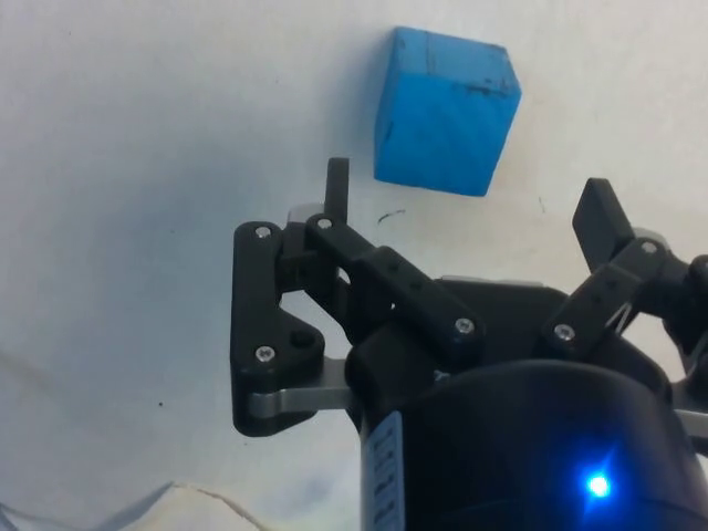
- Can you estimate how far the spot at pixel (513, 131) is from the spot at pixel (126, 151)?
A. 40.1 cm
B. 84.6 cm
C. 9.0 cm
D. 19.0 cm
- D.
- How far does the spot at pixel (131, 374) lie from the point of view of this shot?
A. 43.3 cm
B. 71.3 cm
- A.
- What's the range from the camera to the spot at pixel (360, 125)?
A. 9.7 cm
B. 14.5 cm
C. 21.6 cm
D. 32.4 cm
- D.
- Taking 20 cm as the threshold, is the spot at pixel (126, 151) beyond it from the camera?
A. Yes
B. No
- A.
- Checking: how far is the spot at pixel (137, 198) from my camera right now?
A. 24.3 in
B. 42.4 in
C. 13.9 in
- C.
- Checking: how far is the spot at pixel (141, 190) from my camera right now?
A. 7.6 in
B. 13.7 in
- B.
